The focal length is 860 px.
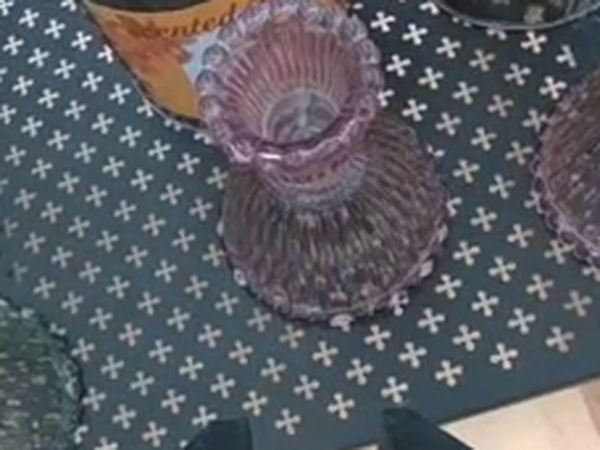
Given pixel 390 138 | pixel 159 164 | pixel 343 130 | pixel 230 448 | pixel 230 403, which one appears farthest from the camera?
pixel 159 164

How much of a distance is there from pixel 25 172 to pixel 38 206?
14mm

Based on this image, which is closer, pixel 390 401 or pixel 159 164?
pixel 390 401

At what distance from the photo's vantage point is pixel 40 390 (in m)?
0.24

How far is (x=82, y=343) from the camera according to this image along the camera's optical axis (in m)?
0.26

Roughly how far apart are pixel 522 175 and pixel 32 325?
15.5cm

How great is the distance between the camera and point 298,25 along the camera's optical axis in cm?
18.3

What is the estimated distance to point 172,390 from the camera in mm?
256

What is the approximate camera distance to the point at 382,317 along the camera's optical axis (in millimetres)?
253

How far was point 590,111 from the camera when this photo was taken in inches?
8.99

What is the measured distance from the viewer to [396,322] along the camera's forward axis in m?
0.25

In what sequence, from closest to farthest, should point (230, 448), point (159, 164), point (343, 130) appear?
1. point (230, 448)
2. point (343, 130)
3. point (159, 164)

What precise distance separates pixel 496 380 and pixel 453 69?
0.316ft

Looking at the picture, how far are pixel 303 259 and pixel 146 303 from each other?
0.189 ft

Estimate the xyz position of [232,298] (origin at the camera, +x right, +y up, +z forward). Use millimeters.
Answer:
(-21, -23, 262)

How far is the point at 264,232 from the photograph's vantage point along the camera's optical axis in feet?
0.79

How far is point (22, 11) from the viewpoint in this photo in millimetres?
299

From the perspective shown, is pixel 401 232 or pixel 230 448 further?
pixel 401 232

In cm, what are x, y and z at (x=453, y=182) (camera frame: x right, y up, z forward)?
(4.6, 1.2, 26.1)

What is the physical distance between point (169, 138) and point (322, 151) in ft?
0.39

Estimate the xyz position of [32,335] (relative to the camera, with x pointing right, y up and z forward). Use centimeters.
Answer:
(-8.2, -3.4, 25.3)

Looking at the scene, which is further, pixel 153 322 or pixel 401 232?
pixel 153 322

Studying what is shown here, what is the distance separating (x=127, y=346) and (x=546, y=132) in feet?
0.46
